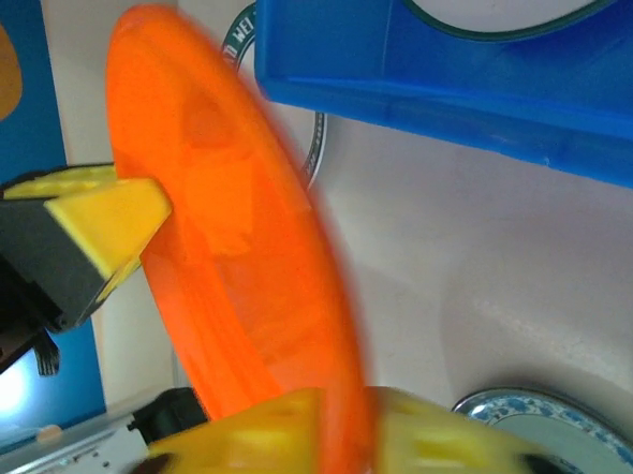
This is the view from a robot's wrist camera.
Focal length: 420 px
To push the blue plastic bin seen at column 585, row 99 off the farther of the photo's left and right edges, which side of it do I poke, left or right?
[A] left
[B] right
[B] right
Facing the lens head-on, would the blue plastic bin seen at column 585, row 99 be off to your right or left?
[A] left
[B] right
[A] left
